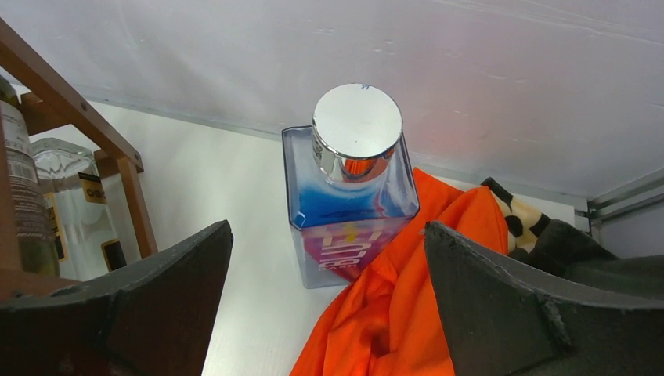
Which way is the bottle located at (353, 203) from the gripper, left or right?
From the hand's current position, the bottle located at (353, 203) is to the right.
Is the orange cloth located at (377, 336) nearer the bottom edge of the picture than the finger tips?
Yes.
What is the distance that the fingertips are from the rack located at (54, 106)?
Right now, the rack located at (54, 106) is 11.9 in from the gripper tips.
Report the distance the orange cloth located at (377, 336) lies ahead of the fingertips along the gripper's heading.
Ignoring sideways offset, the orange cloth located at (377, 336) is ahead of the fingertips along the tool axis by 0.8 in.
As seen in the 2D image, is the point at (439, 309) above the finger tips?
No.
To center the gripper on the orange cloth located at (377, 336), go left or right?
Aligning the TCP with the orange cloth located at (377, 336) requires a shift to the right.
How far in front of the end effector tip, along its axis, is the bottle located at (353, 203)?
For the fingertips to be even with the bottle located at (353, 203), the arm must advance 0.3 in.
